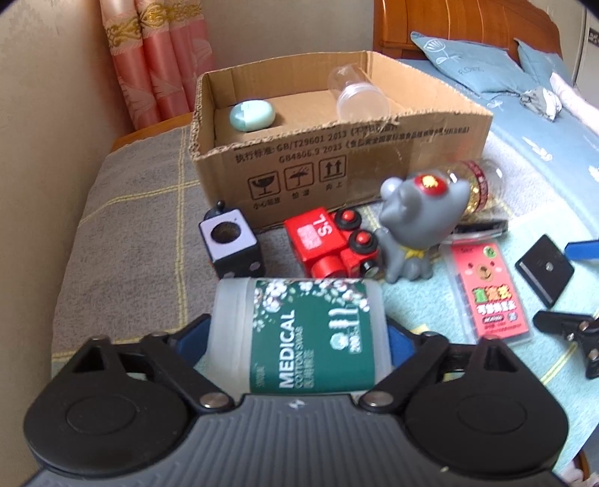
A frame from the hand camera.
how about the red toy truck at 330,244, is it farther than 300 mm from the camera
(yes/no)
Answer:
no
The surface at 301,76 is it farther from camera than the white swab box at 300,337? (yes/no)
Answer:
yes
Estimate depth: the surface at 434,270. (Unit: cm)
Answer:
It's roughly 18.6 cm from the lens.
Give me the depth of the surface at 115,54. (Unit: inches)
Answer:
Maybe 12.8 in.
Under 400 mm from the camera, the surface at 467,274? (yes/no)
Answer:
yes
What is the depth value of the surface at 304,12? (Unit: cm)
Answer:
The surface at 304,12 sits about 85.3 cm away.
